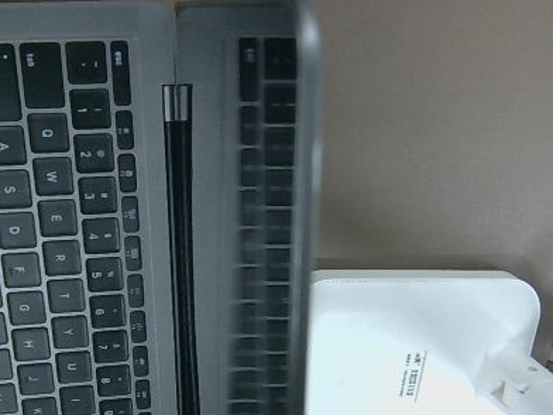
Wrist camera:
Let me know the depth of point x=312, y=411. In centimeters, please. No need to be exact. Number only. 38
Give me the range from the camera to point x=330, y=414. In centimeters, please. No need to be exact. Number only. 38
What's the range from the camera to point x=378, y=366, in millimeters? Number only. 382
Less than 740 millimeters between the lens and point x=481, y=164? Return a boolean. True
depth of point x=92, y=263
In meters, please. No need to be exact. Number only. 0.29
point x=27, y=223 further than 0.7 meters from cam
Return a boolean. False
